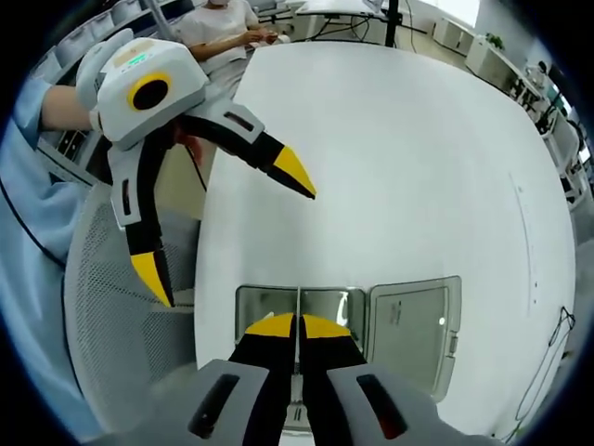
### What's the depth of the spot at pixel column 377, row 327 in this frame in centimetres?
15.7 centimeters

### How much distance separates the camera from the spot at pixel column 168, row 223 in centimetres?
20.6 centimeters

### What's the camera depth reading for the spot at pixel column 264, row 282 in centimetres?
21.1 centimeters

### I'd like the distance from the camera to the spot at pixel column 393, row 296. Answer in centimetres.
16.4 centimeters

